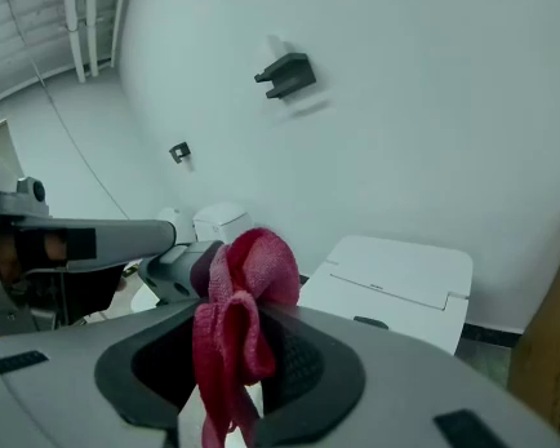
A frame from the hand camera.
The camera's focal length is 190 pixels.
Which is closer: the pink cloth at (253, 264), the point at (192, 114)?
pink cloth at (253, 264)
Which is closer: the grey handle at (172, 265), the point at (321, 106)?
grey handle at (172, 265)
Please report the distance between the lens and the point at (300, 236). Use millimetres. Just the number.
1029
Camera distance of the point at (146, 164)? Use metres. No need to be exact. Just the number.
1.96
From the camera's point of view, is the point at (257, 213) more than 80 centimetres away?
Yes.
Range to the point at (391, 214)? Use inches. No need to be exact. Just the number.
25
